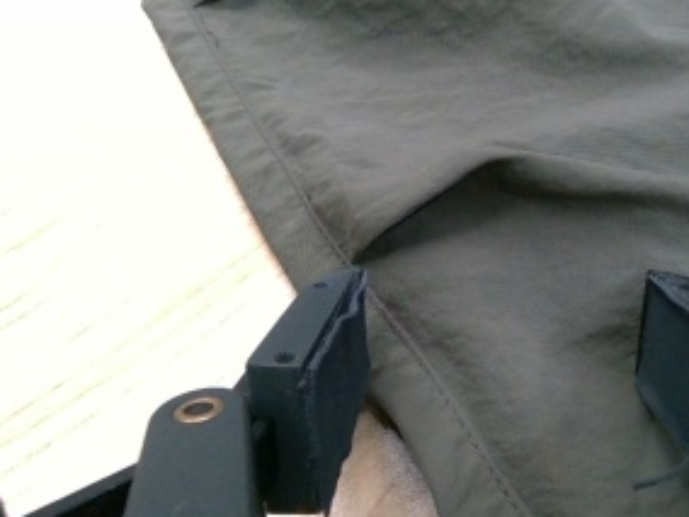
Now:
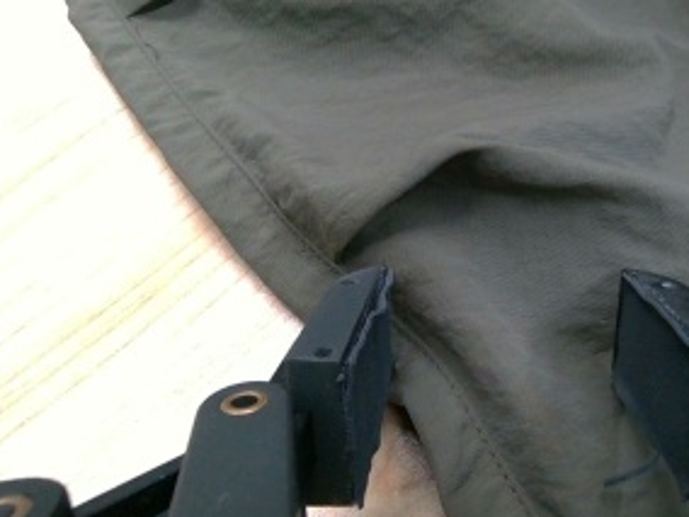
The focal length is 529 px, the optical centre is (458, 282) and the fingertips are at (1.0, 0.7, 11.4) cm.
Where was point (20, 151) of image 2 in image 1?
[108, 135]
